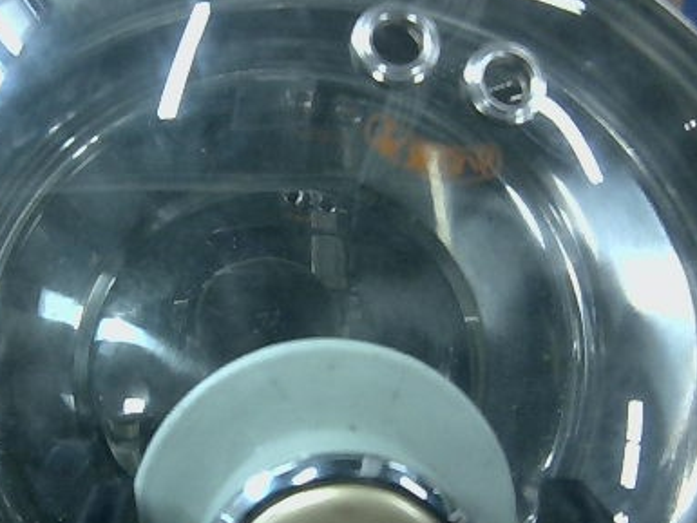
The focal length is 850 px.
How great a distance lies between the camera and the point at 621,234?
16.8cm

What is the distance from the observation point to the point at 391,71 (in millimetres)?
154

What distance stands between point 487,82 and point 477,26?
0.010 m

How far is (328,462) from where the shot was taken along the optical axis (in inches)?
4.81

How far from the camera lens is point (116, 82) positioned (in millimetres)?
148

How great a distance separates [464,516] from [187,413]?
49mm

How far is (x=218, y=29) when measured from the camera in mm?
196

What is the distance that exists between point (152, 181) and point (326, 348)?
1.87 inches

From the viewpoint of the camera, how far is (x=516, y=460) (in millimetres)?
174

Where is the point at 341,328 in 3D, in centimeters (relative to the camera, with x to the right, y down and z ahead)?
(-0.2, 1.4, 17.1)

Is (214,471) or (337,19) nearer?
(214,471)

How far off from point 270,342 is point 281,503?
0.173ft

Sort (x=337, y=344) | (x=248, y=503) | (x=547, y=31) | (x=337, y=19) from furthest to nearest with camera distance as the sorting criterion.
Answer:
(x=337, y=19)
(x=547, y=31)
(x=337, y=344)
(x=248, y=503)

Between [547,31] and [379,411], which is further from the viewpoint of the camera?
[547,31]

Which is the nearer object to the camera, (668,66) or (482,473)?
(482,473)

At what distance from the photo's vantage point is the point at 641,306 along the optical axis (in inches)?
6.76

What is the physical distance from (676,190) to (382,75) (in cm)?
6.8

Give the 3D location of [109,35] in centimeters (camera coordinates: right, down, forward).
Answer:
(-4.5, -4.3, 16.0)

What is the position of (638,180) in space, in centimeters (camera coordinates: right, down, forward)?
(5.6, -1.6, 17.0)

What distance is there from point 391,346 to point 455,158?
0.038m

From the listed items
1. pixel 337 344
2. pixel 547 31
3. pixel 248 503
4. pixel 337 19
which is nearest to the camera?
pixel 248 503

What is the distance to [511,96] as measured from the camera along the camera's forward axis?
16.7cm

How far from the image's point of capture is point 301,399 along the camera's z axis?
0.446 ft
